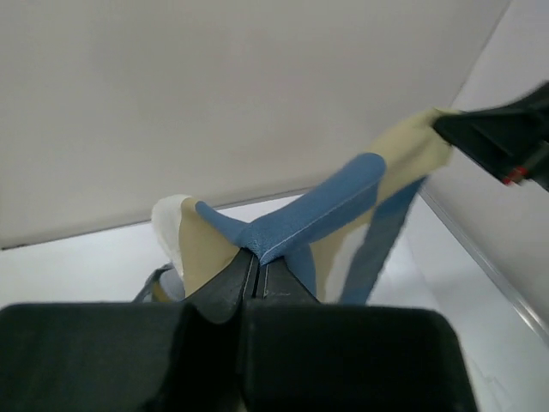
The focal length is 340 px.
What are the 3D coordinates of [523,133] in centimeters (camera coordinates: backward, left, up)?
(-30.9, -23.5, 7.2)

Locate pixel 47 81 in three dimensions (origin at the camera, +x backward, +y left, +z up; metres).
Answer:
(-0.507, 0.348, 0.197)

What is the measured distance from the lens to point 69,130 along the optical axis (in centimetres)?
57.5

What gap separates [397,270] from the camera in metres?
0.760

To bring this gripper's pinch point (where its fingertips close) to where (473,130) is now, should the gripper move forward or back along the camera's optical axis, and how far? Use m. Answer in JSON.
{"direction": "forward", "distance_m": 0.172}

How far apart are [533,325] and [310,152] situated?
681mm

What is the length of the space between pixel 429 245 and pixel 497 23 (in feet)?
1.795

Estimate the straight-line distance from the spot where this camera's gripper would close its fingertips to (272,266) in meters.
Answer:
0.043

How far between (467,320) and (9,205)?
1011 millimetres

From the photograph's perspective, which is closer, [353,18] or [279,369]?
[279,369]

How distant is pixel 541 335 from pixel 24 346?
3.389 ft

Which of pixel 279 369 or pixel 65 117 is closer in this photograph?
pixel 279 369

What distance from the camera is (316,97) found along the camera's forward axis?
71.5 centimetres

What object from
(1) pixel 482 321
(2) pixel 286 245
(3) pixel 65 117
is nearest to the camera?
(2) pixel 286 245

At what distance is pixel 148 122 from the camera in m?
0.619

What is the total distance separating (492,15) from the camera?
72.4 centimetres

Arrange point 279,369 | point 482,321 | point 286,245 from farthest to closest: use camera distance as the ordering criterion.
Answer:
point 482,321 → point 286,245 → point 279,369

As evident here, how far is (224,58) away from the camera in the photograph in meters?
0.579

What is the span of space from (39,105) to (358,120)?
650mm

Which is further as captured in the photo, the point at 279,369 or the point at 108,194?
the point at 108,194

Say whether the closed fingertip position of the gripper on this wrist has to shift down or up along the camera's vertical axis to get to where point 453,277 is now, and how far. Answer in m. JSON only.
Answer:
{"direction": "down", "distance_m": 0.155}

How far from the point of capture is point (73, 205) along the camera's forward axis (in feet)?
2.305

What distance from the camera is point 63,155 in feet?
1.999

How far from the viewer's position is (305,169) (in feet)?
2.900

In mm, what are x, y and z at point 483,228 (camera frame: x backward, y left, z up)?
(-913, -580, -52)

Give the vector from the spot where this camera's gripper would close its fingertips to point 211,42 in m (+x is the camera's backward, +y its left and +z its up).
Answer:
(-0.402, 0.097, 0.295)

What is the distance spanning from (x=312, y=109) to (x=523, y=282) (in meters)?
0.688
